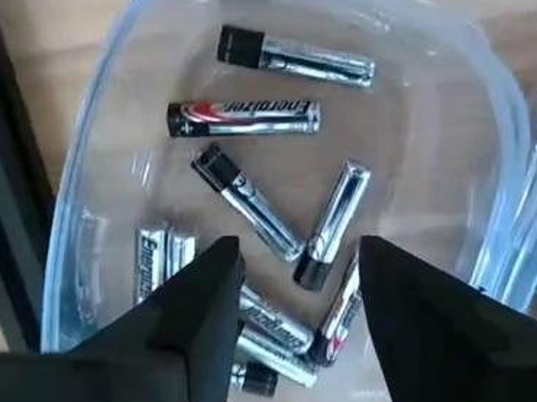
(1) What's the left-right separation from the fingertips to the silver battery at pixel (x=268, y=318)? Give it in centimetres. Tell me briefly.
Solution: 0.8 cm to the left or so.
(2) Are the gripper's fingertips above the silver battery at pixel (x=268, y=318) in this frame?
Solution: Yes.
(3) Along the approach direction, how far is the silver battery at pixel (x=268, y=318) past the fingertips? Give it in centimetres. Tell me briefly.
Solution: 2.8 cm in the pointing direction.
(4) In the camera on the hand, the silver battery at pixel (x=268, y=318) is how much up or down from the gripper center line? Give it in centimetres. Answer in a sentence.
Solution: Nudge it 3.7 cm down.
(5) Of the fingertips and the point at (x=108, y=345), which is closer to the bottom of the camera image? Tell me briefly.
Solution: The point at (x=108, y=345) is nearer the bottom of the camera image than the fingertips.
